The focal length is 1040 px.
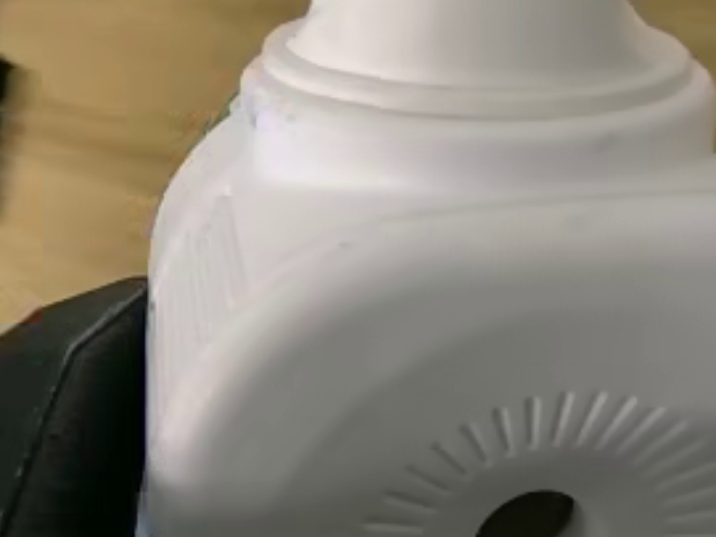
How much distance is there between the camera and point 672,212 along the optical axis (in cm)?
7.1

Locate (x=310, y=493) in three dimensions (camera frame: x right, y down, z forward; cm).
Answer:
(-0.3, 1.5, 7.1)

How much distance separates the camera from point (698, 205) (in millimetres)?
71

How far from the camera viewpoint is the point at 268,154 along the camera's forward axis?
0.078m

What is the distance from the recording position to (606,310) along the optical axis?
69 mm

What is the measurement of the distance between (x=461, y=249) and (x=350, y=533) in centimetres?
2.2

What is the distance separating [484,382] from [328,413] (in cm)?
1.1

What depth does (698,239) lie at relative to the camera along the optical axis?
0.070 meters

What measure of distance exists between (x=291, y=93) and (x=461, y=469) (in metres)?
0.029

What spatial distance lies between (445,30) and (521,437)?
0.094 ft

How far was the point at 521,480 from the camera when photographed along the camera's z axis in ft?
0.244

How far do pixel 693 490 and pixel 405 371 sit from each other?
0.080ft

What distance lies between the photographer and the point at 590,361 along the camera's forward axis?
71 millimetres

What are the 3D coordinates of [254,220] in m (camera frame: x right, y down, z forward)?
(-0.007, -0.004, 0.075)

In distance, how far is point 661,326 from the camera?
0.230ft

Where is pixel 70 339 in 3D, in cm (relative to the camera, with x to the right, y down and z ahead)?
(-2.2, 0.5, 8.2)

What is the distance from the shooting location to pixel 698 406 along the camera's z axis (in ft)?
0.237
